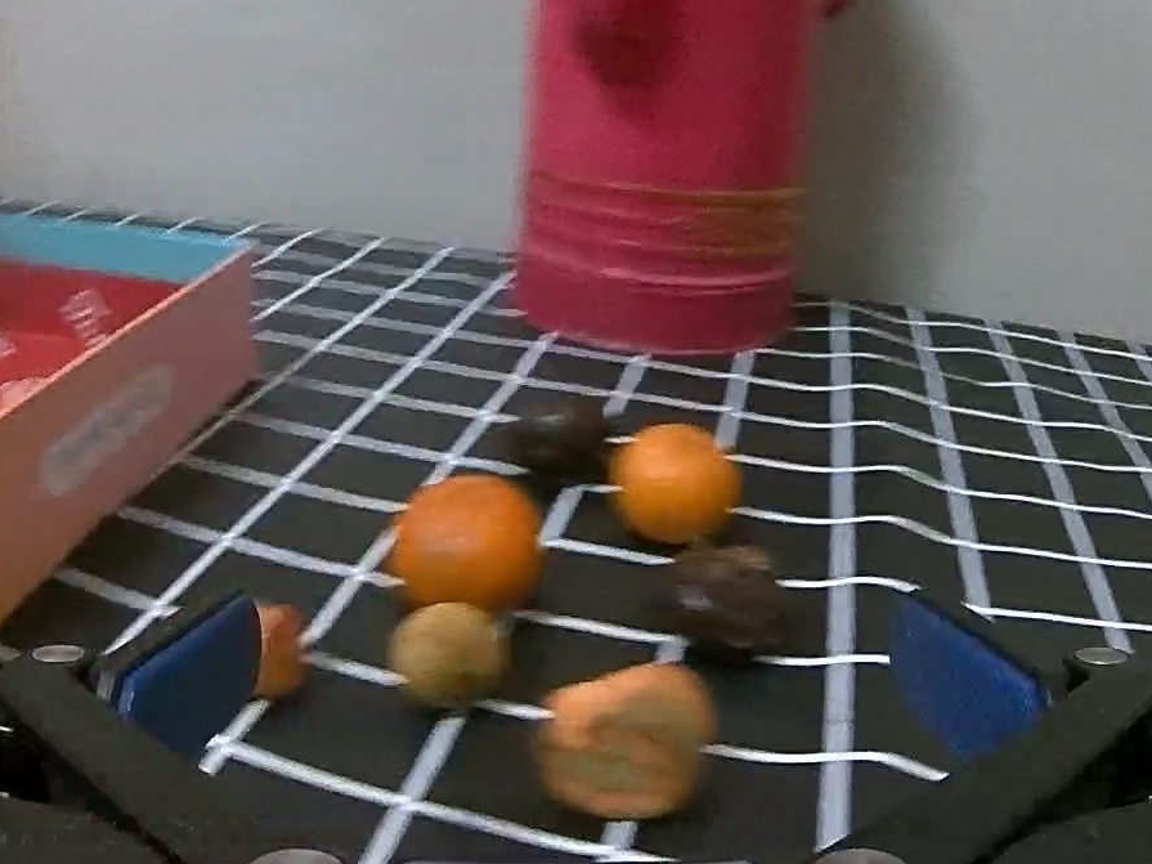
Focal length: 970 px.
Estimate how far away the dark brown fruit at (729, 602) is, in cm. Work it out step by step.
Physical size ~ 3.1 cm
Opposite edges: (669, 602), (785, 602)
Size in the image = 785 - 669 = 116 px
Distance from the camera = focal length * physical size / size in the image = 970 * 3.1 / 116 = 25.9 cm
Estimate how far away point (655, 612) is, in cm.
26.4
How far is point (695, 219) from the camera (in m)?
0.426
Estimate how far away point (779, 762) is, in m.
0.209
